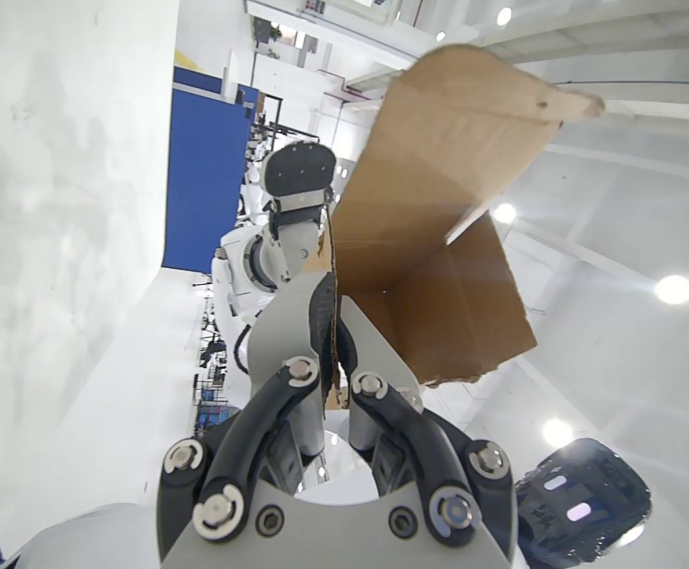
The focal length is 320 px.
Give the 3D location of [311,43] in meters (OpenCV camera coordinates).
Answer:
(-0.725, -5.272, 6.940)

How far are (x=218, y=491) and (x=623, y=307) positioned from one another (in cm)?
562.5

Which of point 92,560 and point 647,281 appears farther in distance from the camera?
point 647,281

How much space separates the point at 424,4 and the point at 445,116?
29.513 feet

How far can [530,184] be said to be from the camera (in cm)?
558.6

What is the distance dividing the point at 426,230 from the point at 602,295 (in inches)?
220.41

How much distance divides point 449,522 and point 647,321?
5498mm

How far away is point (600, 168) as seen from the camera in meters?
4.607

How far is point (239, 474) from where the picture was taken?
62mm

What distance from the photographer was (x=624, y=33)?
4.077 meters

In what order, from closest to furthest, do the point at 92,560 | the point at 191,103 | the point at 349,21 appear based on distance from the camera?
the point at 92,560 < the point at 191,103 < the point at 349,21

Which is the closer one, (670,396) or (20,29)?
(20,29)

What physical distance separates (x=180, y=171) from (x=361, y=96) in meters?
7.978

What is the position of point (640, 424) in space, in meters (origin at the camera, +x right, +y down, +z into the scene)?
(3.892, 1.825, 3.853)

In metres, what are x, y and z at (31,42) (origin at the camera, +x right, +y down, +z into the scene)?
(-0.204, -0.160, 0.185)

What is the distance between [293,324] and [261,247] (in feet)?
0.755

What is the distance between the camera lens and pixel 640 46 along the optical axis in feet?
13.190

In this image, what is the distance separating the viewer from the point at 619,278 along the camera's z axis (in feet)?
14.001

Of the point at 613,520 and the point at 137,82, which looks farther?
the point at 613,520

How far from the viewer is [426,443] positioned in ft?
0.230

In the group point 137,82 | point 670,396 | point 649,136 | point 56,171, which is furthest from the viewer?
point 649,136

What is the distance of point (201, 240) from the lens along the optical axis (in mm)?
1123

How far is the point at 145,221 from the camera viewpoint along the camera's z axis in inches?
19.34
